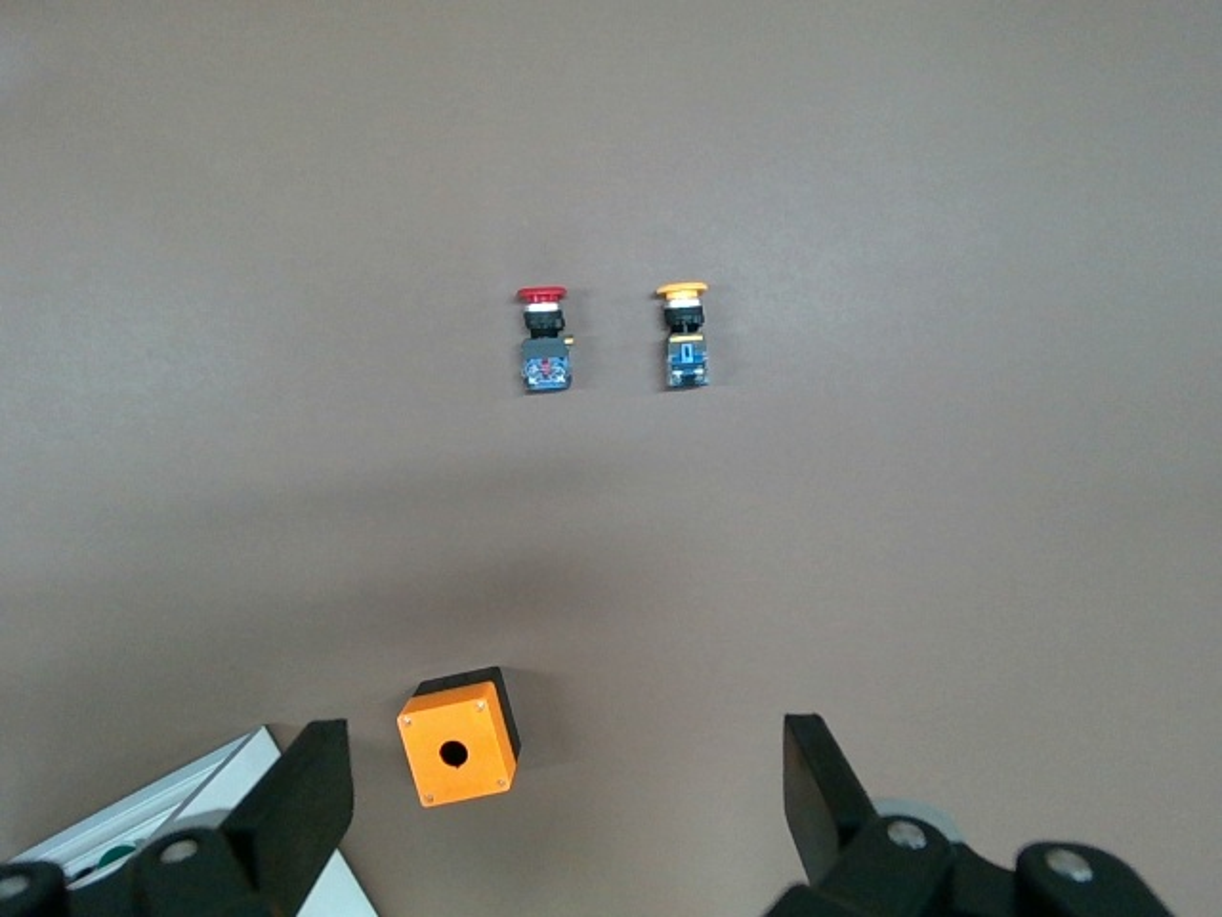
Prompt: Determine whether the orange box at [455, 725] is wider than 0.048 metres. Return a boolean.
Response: True

